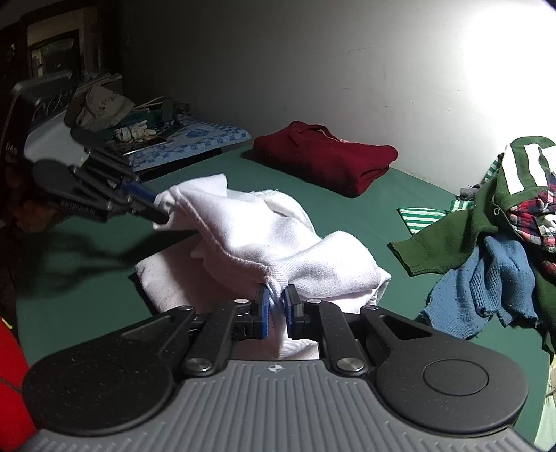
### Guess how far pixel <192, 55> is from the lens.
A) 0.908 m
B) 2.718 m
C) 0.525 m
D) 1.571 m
A

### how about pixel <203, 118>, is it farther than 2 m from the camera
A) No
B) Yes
A

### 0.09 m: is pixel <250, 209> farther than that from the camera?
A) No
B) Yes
B

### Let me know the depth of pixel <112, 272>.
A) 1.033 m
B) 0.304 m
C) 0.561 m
B

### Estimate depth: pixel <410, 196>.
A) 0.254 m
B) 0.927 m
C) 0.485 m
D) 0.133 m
C

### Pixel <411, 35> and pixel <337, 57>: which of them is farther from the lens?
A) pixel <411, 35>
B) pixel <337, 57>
B

